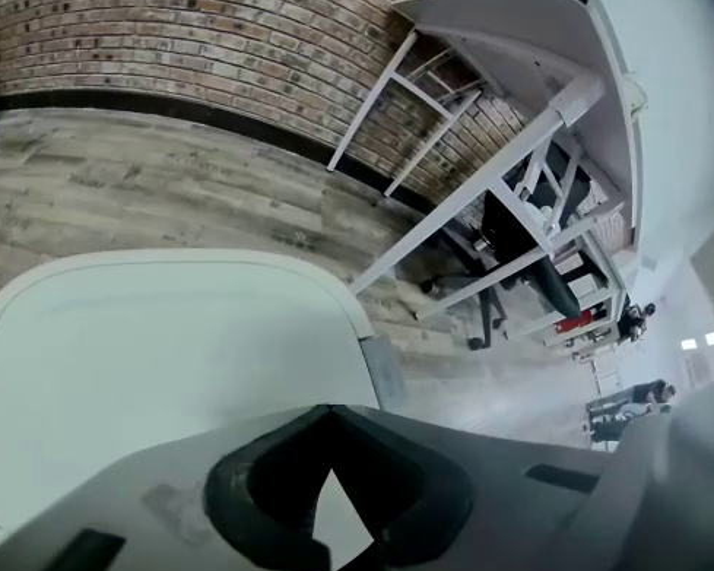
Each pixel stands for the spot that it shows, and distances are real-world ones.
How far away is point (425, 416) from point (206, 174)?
110.2 centimetres

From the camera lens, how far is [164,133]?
1.905 ft

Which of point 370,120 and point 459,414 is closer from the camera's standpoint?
point 459,414

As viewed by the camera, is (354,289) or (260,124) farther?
(260,124)

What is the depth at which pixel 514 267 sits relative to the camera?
22.93 inches

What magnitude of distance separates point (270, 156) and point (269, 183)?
0.19m

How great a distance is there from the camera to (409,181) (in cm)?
117.4

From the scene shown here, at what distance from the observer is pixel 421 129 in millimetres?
921

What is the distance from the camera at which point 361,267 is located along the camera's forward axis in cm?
80.2

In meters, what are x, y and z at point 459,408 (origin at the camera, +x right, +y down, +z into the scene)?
(0.406, 0.464, 0.756)

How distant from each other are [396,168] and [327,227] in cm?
58.5

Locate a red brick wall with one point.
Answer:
(221, 12)

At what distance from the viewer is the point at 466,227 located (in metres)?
1.43

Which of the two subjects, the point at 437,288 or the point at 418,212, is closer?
the point at 437,288

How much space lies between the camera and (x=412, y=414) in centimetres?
62.5

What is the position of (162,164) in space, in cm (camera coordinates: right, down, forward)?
(-63.7, -42.9, 52.8)

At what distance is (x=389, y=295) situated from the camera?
0.81 meters

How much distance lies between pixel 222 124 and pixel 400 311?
1095mm
